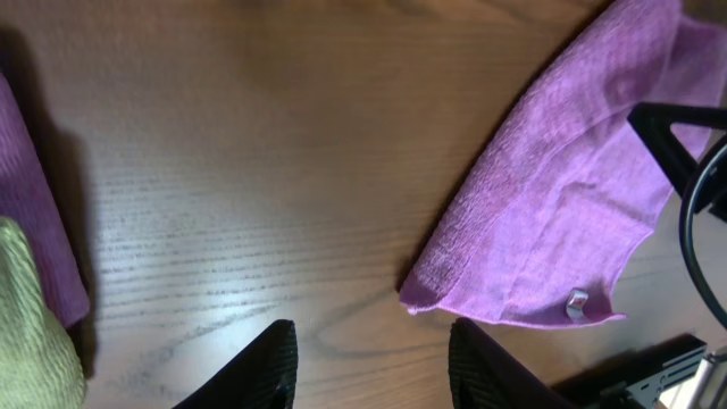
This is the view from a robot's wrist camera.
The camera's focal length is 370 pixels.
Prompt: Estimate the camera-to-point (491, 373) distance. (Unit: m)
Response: ~0.066 meters

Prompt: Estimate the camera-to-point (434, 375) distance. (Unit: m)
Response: ~0.335 meters

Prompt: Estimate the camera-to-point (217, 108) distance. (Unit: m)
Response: ~0.196 meters

